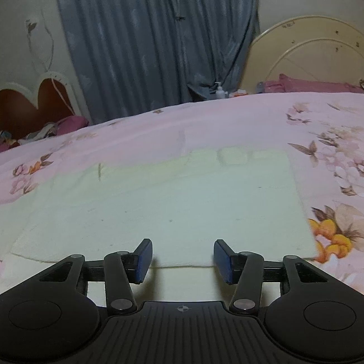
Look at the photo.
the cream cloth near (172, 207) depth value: 23 cm.
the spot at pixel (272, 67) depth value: 128 cm.
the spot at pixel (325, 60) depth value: 116 cm.
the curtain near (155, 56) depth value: 124 cm.
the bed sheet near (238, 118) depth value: 38 cm.
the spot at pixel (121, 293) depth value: 6 cm.
